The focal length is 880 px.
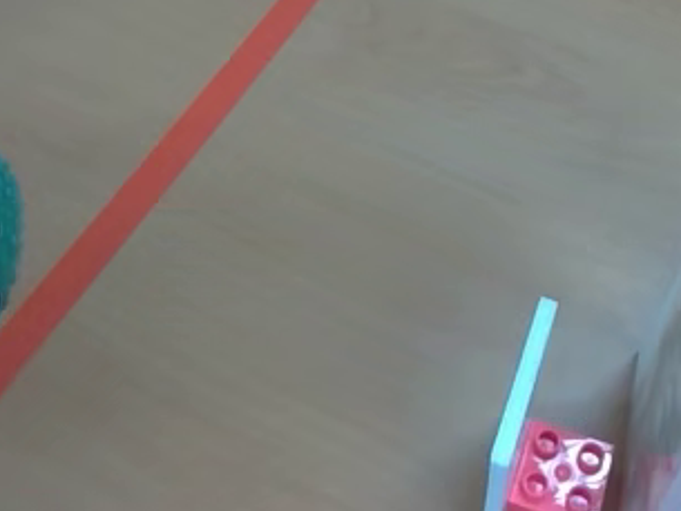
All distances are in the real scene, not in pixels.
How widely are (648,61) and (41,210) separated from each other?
0.303 meters

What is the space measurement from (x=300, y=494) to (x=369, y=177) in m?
0.145

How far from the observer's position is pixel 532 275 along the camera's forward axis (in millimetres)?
374

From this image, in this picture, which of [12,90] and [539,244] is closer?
[539,244]

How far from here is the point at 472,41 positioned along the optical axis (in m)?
0.447

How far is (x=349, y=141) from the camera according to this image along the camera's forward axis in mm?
420

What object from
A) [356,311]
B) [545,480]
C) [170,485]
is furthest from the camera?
[356,311]

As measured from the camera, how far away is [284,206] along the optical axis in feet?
1.327

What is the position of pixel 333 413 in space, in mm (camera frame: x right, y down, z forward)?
(-2, 61, 353)

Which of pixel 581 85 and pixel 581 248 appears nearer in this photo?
pixel 581 248

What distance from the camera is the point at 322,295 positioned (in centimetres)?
37.9

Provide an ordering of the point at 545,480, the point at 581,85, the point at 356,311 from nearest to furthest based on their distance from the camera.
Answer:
the point at 545,480
the point at 356,311
the point at 581,85

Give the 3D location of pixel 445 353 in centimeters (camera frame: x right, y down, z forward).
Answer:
(4.3, 4.0, 36.0)

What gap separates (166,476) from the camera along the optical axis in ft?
1.142

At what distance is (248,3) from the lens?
475 mm

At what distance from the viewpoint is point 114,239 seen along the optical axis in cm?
40.4

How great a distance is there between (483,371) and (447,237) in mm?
65

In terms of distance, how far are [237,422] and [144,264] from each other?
0.086 meters

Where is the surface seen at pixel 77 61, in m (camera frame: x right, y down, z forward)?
(-0.135, -0.101, 0.463)

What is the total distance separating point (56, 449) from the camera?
1.175 ft

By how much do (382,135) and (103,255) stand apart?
0.137 m

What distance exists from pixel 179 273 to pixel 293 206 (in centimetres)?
5.7

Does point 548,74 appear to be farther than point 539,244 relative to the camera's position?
Yes
